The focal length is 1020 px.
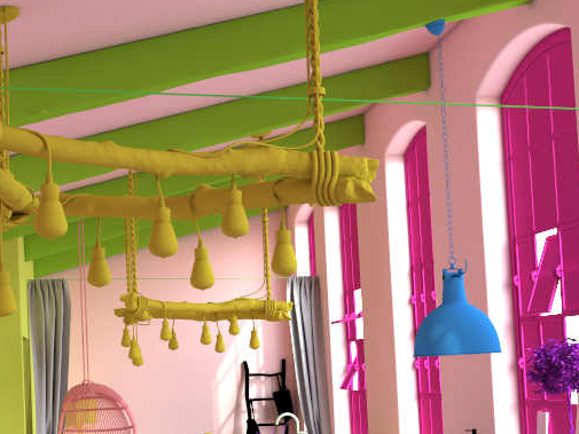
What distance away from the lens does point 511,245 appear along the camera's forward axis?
280 inches

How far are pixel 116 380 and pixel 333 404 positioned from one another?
329 centimetres

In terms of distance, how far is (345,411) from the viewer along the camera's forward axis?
11.7 meters

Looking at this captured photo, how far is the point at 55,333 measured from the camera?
38.1ft

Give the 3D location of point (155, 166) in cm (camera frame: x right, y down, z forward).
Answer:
(-46, -17, 358)

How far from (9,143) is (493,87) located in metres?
4.57

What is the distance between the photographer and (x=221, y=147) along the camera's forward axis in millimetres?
9678

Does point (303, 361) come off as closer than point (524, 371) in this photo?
No

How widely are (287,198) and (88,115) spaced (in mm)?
3415

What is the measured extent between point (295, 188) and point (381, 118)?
19.1ft

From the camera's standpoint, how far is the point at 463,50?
746 cm

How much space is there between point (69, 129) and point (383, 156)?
330cm

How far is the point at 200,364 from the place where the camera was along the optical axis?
45.0 ft

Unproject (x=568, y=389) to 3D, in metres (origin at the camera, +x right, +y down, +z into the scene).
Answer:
(1.42, 0.88, 5.04)

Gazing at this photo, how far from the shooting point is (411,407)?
9214mm

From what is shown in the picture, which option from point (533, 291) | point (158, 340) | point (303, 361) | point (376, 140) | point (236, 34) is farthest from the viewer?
point (158, 340)

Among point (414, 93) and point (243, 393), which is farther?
point (243, 393)

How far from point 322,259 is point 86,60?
675 centimetres

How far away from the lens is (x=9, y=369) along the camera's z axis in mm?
10135

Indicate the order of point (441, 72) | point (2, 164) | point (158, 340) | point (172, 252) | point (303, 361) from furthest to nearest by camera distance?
point (158, 340), point (303, 361), point (441, 72), point (2, 164), point (172, 252)

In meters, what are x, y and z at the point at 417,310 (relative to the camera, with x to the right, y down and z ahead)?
(1.18, 0.86, 9.26)

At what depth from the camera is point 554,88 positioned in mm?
6481

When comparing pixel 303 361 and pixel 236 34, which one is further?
pixel 303 361
